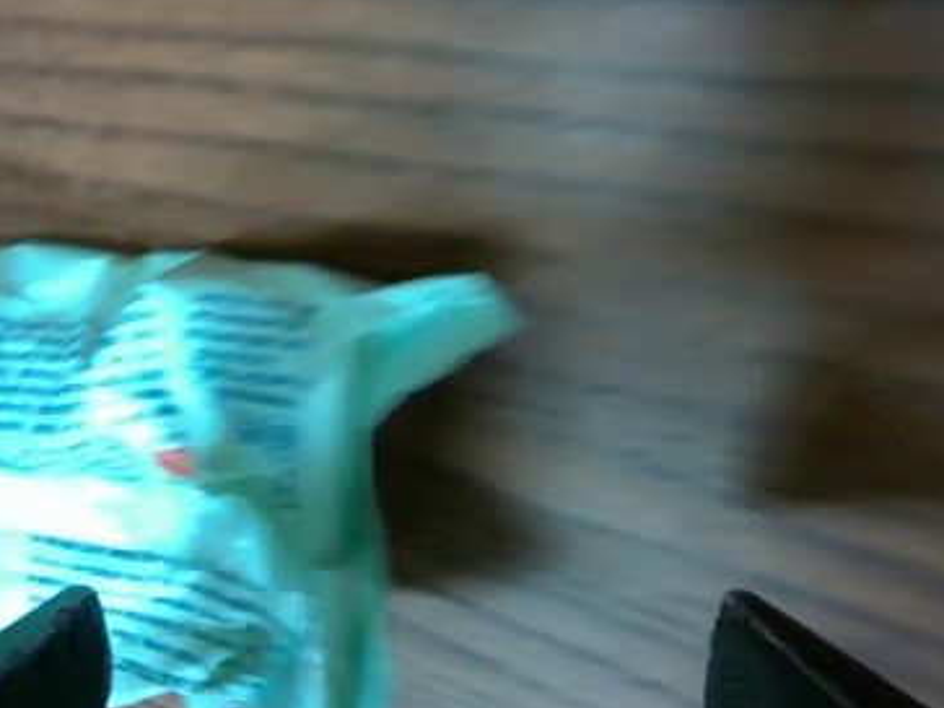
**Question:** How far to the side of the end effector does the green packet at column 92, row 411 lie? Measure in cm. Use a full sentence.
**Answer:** The side-to-side move that centers the gripper on the green packet at column 92, row 411 is 4cm left.

